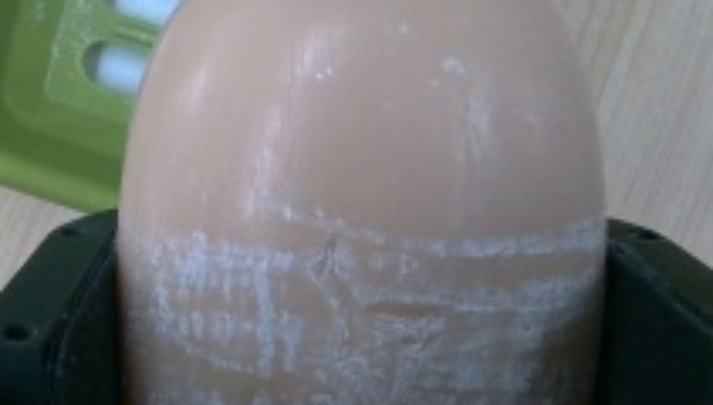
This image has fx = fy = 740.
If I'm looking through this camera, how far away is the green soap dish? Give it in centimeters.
Approximately 16.4 cm.
